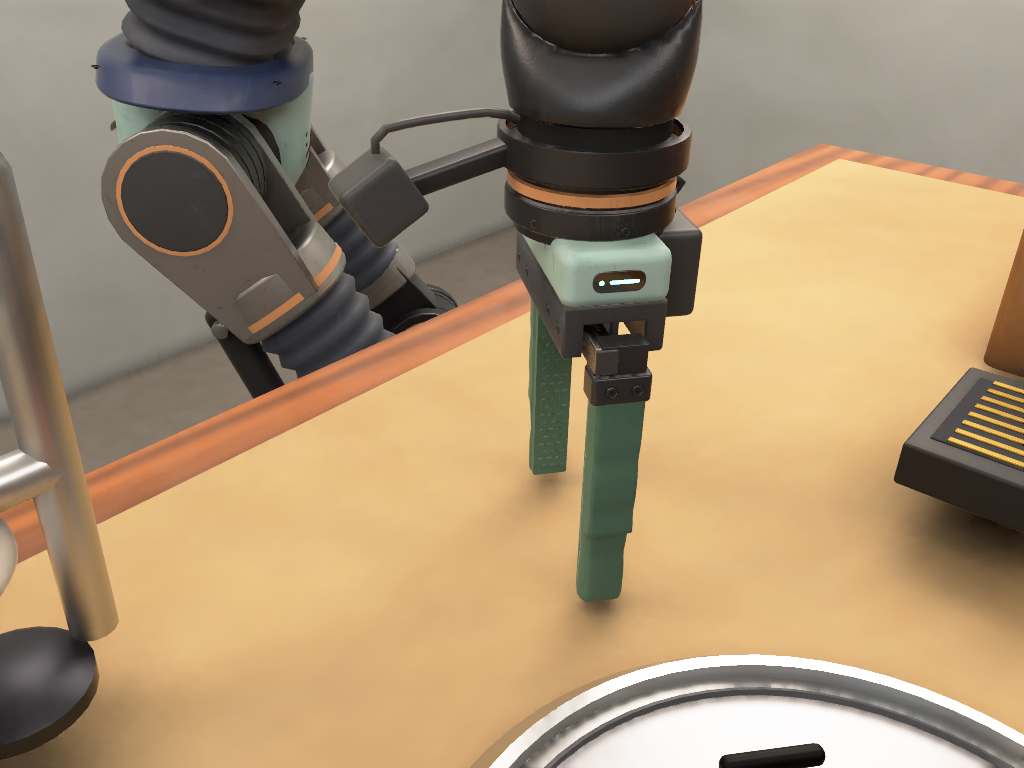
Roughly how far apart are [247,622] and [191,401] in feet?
5.434

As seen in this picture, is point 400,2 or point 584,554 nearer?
point 584,554

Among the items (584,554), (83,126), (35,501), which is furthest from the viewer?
(83,126)

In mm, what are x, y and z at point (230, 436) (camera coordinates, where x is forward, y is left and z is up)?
(508, 153, -29)

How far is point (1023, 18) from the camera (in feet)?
6.784

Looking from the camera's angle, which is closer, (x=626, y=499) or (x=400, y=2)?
(x=626, y=499)

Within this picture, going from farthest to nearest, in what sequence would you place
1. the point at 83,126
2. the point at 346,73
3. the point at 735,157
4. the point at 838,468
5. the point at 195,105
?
the point at 735,157 > the point at 346,73 > the point at 83,126 > the point at 195,105 > the point at 838,468

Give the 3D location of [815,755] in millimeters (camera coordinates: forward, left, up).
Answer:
(305, -99, -121)

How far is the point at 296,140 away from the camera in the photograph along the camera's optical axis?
96.1 centimetres

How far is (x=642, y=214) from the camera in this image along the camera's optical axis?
32.5 cm

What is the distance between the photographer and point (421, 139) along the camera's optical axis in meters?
2.489

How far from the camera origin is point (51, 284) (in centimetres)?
183.4

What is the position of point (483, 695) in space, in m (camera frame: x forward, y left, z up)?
(0.348, 0.011, -0.116)

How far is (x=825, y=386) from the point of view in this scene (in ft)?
1.848

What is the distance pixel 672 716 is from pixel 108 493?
0.293 metres

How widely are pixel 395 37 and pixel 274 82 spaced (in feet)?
5.136

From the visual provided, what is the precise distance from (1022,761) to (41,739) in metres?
0.323

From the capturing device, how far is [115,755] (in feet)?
1.053

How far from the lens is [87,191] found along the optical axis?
1.828m

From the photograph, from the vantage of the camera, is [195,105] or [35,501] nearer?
[35,501]

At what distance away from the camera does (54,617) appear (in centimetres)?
37.7

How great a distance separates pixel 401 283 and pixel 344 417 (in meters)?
0.698
